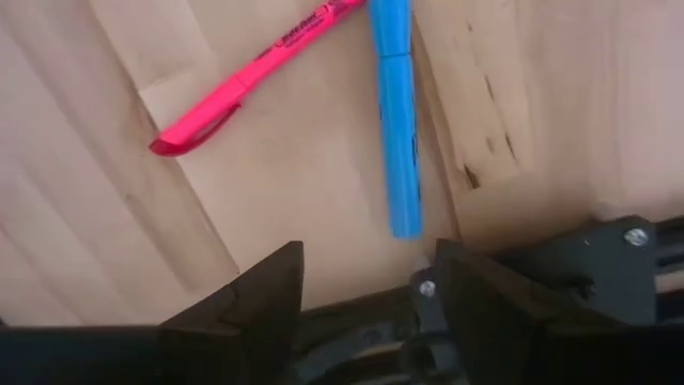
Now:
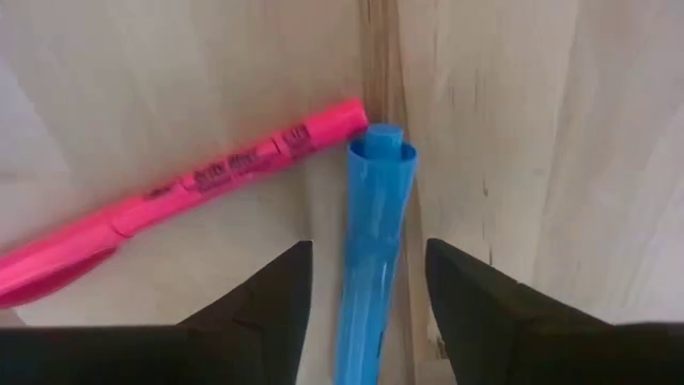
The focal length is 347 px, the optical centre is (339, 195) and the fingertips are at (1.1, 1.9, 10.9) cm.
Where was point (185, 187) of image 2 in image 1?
[278, 46]
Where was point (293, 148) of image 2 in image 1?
[334, 6]
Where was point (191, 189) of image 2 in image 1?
[281, 46]
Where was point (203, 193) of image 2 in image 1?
[288, 47]
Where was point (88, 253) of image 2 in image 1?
[228, 102]
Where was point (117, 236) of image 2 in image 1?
[243, 87]
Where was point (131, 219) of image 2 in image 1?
[250, 74]
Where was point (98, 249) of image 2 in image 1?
[234, 97]
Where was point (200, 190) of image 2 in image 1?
[286, 46]
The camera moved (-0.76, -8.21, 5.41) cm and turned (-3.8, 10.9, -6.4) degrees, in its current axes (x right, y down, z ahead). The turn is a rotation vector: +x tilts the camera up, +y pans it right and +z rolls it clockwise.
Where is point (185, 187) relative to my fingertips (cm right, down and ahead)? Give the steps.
Same point in image 1: (278, 46)
Lens distortion: small
Corrected for the turn = (278, 46) rotated by (3.8, -10.9, 6.4) degrees = (224, -1)
Parallax in y = -1 - 187 = -188 px
Pixels from centre = -1 - 195 = -196 px
Depth = (focal length * move down - pixels from centre * move ahead) / parallax = (347 * (-8.21) - (-196) * 5.41) / (-188) = (-2848.87 - (-1060.36)) / (-188) = -1788.51 / (-188) = 9.5 cm
Right of the camera = (x - centre x) * depth / focal length = (185 - 339) * 9.5 / 347 = -4.2 cm
Down from the camera = (y - centre y) * depth / focal length = (187 - 195) * 9.5 / 347 = -0.2 cm
From the fingertips = (right, down, depth) - fingertips = (-4.2, -0.2, 9.5) - (1.1, 1.9, 10.9) = (-5.3, -2.1, -1.4) cm
Would the fingertips close on that exact spot? no
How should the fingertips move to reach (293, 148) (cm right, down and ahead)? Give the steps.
Same point in image 1: (334, 6)
Lens distortion: small
Corrected for the turn = (334, 6) rotated by (3.8, -10.9, 6.4) degrees = (289, -31)
Parallax in y = -31 - 148 = -179 px
Pixels from centre = -31 - 195 = -226 px
Depth = (focal length * move down - pixels from centre * move ahead) / parallax = (347 * (-8.21) - (-226) * 5.41) / (-179) = (-2848.87 - (-1222.66)) / (-179) = -1626.21 / (-179) = 9.1 cm
Right of the camera = (x - centre x) * depth / focal length = (293 - 339) * 9.1 / 347 = -1.2 cm
Down from the camera = (y - centre y) * depth / focal length = (148 - 195) * 9.1 / 347 = -1.2 cm
From the fingertips = (right, down, depth) - fingertips = (-1.2, -1.2, 9.1) - (1.1, 1.9, 10.9) = (-2.3, -3.1, -1.8) cm
Would the fingertips close on that exact spot? no
